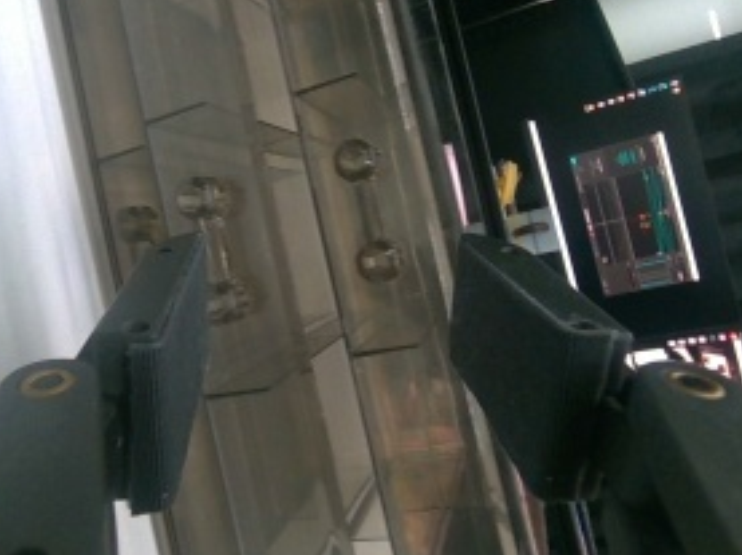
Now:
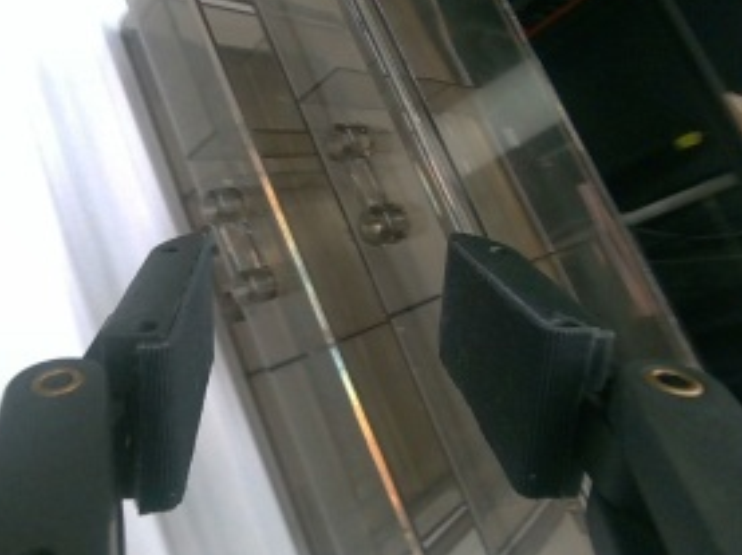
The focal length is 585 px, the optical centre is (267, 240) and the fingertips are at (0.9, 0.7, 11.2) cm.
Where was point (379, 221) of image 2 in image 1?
[380, 255]
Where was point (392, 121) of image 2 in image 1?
[393, 146]
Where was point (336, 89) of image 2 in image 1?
[341, 95]
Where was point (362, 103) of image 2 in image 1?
[365, 117]
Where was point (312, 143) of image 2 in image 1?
[299, 145]
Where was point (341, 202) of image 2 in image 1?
[330, 221]
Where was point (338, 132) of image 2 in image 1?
[358, 150]
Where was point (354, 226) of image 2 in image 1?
[342, 251]
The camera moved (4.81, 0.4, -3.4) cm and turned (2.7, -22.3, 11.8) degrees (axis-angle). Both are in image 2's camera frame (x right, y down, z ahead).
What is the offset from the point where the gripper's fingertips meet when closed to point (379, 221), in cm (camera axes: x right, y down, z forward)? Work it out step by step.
Same point in image 1: (380, 255)
Lens distortion: small
Without the rotation = (380, 255) rotated by (-2.7, 22.3, -11.8) degrees = (653, 234)
Parallax in x = 653 - 379 = 274 px
Pixels from centre = 653 - 267 = 386 px
Depth = (focal length * move right - pixels from centre * move ahead) / parallax = (585 * 4.81 - 386 * (-3.4)) / 274 = (2813.85 - (-1312.4)) / 274 = 4126.25 / 274 = 15.1 cm
Right of the camera = (x - centre x) * depth / focal length = (379 - 267) * 15.1 / 585 = 2.9 cm
Down from the camera = (y - centre y) * depth / focal length = (221 - 240) * 15.1 / 585 = -0.5 cm
From the fingertips = (right, down, depth) - fingertips = (2.9, -0.5, 15.1) - (0.9, 0.7, 11.2) = (2.0, -1.2, 3.9) cm
Would the fingertips close on that exact spot? no
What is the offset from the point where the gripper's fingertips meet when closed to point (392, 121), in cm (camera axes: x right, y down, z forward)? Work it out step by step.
Same point in image 1: (393, 146)
Lens distortion: small
Without the rotation = (393, 146) rotated by (-2.7, 22.3, -11.8) degrees = (639, 106)
Parallax in x = 639 - 392 = 247 px
Pixels from centre = 639 - 267 = 372 px
Depth = (focal length * move right - pixels from centre * move ahead) / parallax = (585 * 4.81 - 372 * (-3.4)) / 247 = (2813.85 - (-1264.8)) / 247 = 4078.65 / 247 = 16.5 cm
Right of the camera = (x - centre x) * depth / focal length = (392 - 267) * 16.5 / 585 = 3.5 cm
Down from the camera = (y - centre y) * depth / focal length = (121 - 240) * 16.5 / 585 = -3.4 cm
From the fingertips = (right, down, depth) - fingertips = (3.5, -3.4, 16.5) - (0.9, 0.7, 11.2) = (2.6, -4.1, 5.3) cm
Would the fingertips close on that exact spot? no
